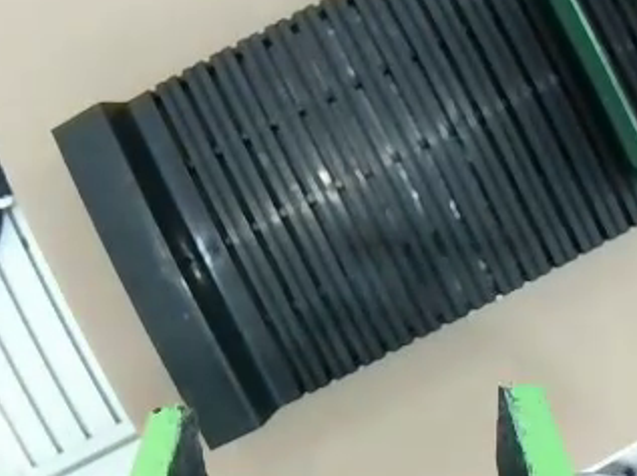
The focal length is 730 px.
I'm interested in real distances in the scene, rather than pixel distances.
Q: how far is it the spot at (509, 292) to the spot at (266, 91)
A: 16.0 centimetres
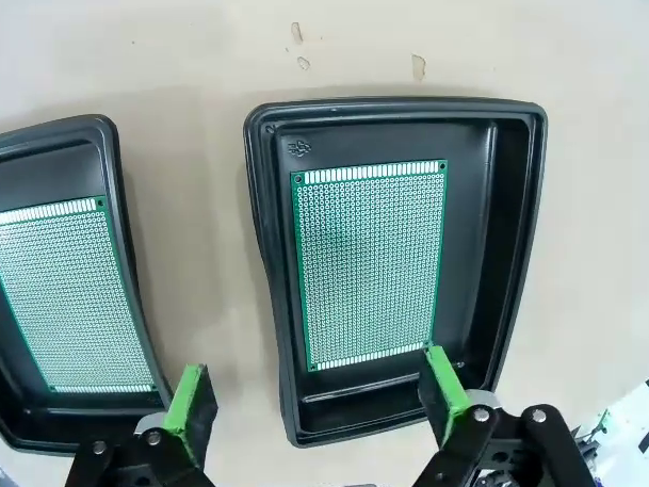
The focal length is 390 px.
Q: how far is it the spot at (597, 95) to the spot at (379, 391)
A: 24.1 centimetres
